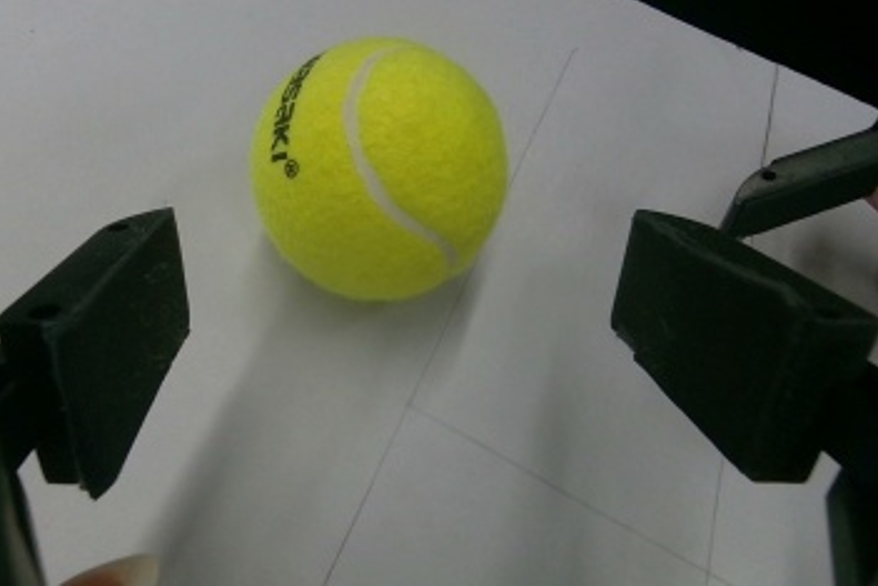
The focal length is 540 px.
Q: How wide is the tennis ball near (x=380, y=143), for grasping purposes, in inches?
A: 2.4
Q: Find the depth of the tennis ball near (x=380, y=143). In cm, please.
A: 11.3
